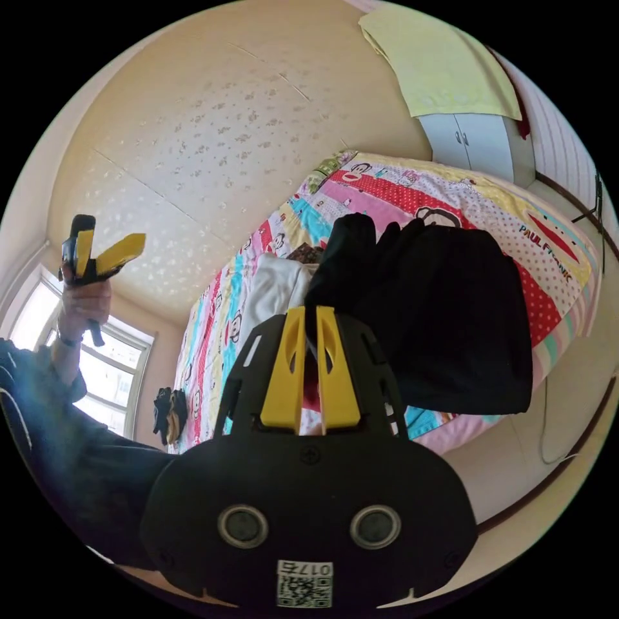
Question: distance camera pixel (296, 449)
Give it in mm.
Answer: About 46 mm.

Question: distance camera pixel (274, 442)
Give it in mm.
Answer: About 48 mm.

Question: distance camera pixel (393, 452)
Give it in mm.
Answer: About 43 mm.

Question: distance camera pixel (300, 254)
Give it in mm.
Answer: About 498 mm.

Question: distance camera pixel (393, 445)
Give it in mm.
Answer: About 45 mm.

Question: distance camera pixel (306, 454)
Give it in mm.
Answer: About 46 mm.

